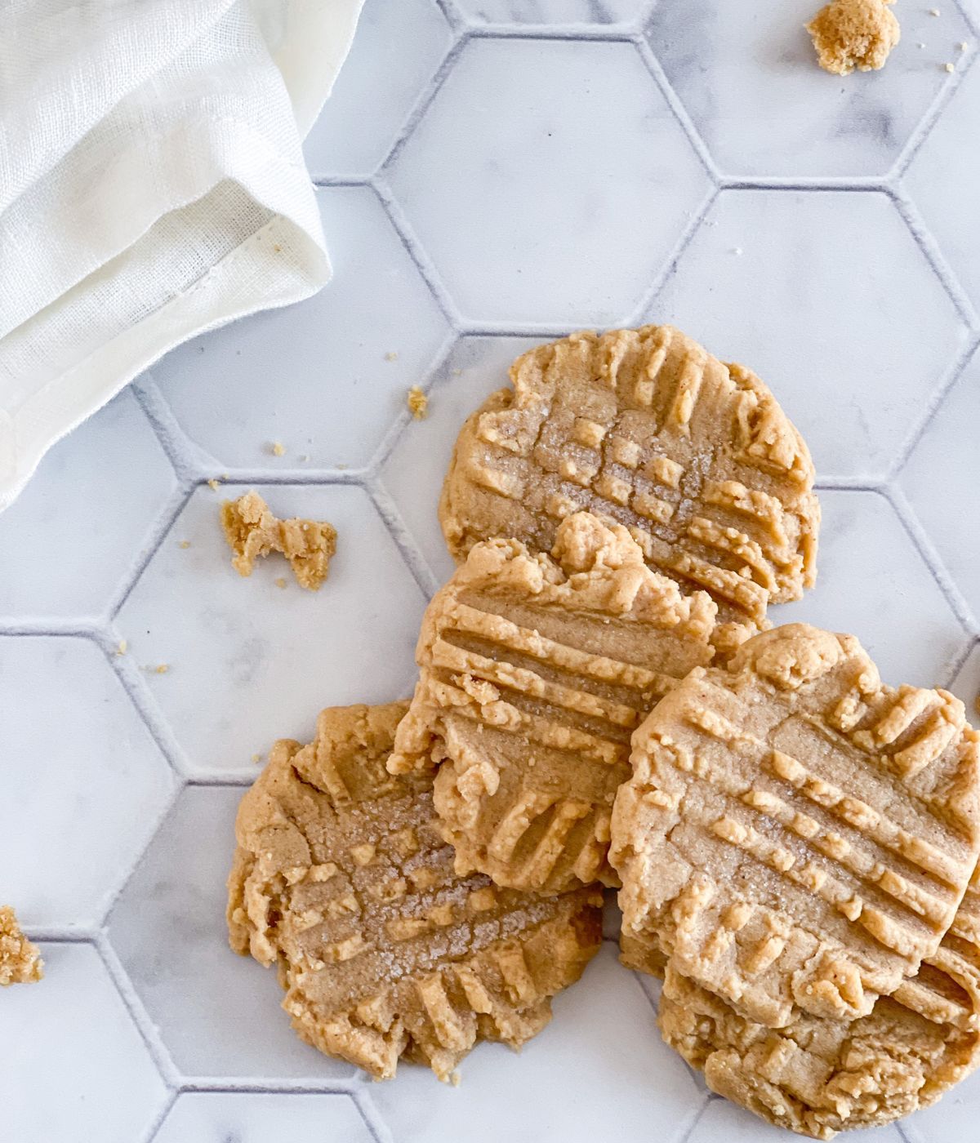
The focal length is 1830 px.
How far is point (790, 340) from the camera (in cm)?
33.4
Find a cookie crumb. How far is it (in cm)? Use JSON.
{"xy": [277, 537], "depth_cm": 32.9}
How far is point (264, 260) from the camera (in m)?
0.329
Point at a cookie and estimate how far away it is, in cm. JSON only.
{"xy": [389, 909], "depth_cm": 31.6}
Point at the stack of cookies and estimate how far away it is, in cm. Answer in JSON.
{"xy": [634, 771], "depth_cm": 29.1}
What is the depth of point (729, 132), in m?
0.337
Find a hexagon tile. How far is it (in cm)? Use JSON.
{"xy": [549, 180], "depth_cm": 33.6}
